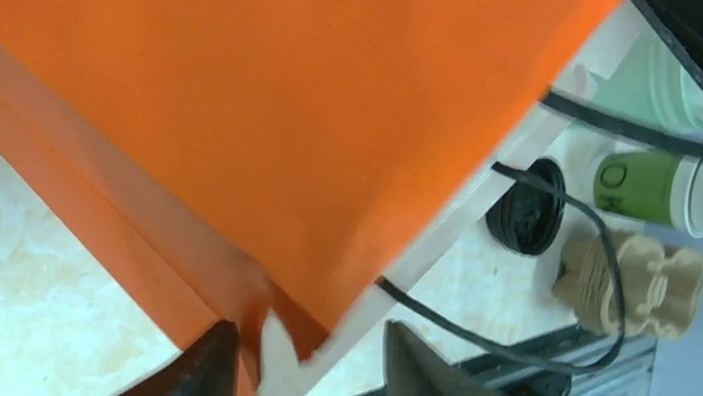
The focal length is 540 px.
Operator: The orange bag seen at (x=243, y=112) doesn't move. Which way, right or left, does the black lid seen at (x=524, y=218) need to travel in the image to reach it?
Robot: Left.
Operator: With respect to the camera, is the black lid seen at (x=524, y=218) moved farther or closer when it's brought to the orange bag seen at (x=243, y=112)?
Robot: Closer.
